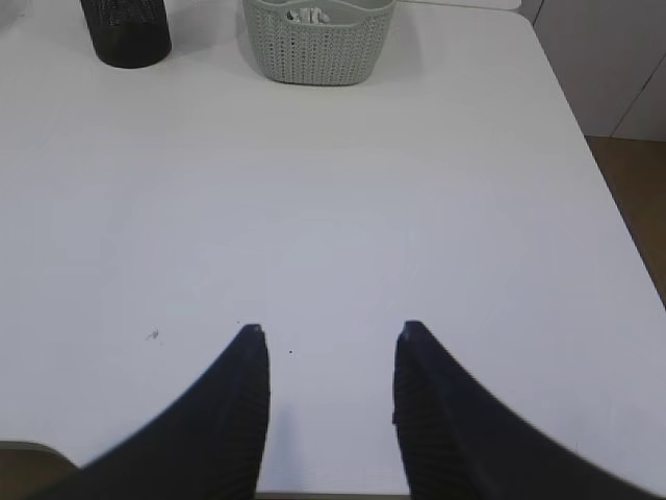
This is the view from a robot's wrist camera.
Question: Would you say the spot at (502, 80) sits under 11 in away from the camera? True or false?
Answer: False.

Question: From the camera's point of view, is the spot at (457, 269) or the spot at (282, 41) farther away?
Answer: The spot at (282, 41).

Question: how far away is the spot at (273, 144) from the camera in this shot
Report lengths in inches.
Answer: Roughly 19.1 in.

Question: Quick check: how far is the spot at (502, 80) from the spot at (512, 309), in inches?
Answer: Roughly 12.0 in.

